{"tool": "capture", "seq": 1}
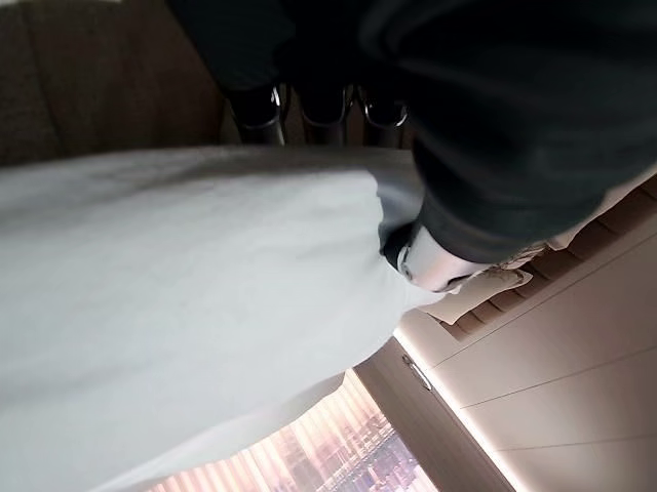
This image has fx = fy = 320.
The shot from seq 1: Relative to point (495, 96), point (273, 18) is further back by 23 mm.
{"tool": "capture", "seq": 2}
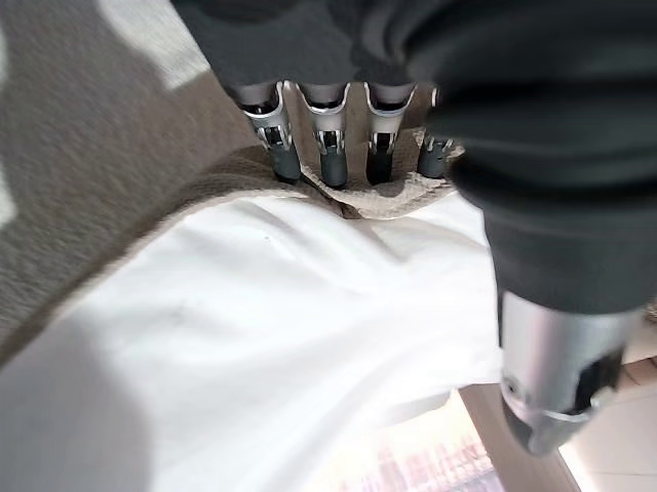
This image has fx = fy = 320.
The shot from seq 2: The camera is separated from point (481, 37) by 51 mm.
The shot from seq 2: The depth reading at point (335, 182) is 145 mm.
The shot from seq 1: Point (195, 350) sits 113 mm from the camera.
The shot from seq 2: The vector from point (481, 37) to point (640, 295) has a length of 59 mm.
